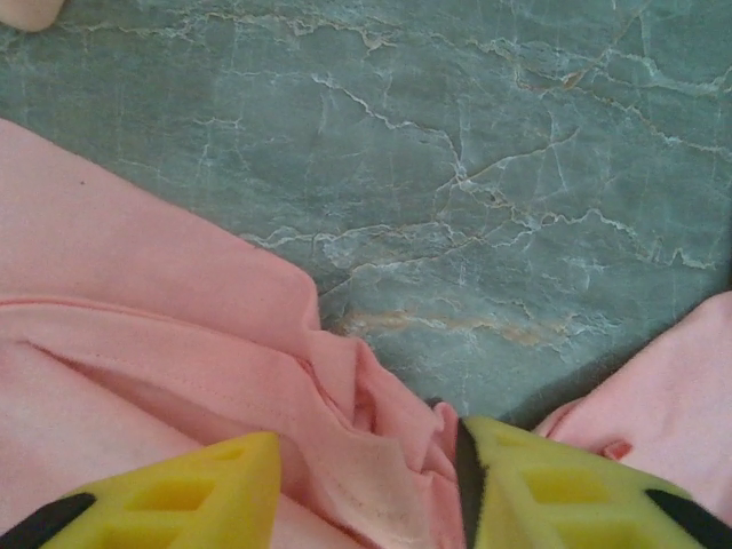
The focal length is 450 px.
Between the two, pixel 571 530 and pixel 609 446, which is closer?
pixel 571 530

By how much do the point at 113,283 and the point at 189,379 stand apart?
3.7 centimetres

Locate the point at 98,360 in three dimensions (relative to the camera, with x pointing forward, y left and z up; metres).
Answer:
(0.124, 0.073, -0.024)

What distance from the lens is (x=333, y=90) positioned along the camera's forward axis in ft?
0.467

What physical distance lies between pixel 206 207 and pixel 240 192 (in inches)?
0.44

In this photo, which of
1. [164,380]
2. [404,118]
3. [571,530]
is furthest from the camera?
[404,118]

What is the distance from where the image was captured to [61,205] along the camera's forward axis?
0.427 ft

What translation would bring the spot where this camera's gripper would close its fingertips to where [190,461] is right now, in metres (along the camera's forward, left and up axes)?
(-0.018, 0.030, 0.003)

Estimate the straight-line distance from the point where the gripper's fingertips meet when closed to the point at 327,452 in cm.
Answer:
2.2

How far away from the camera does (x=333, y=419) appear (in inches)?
4.35

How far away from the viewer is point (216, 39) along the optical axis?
0.455ft

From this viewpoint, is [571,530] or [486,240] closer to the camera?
[571,530]

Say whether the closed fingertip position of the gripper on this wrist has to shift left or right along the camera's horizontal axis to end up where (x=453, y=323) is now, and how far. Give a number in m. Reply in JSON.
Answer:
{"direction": "right", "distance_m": 0.028}

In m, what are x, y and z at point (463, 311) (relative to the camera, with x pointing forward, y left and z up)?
(0.144, -0.033, -0.012)

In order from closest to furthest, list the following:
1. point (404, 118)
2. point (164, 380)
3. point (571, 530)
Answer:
1. point (571, 530)
2. point (164, 380)
3. point (404, 118)

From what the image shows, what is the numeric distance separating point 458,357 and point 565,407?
0.121 ft

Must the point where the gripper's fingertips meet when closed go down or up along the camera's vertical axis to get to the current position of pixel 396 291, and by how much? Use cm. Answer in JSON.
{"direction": "up", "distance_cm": 3.0}

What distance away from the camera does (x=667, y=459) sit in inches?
5.87

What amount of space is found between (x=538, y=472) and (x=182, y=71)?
0.141 m

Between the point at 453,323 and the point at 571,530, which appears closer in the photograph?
the point at 571,530

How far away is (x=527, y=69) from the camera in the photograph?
15.1cm

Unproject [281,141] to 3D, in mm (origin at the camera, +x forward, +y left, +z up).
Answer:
(139, 24, 42)

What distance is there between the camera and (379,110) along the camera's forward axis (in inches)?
5.67

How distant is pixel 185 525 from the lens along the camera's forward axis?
5.8cm

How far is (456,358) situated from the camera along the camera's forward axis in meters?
0.142

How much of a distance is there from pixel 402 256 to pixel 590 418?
77 millimetres

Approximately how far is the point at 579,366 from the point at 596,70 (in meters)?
0.102
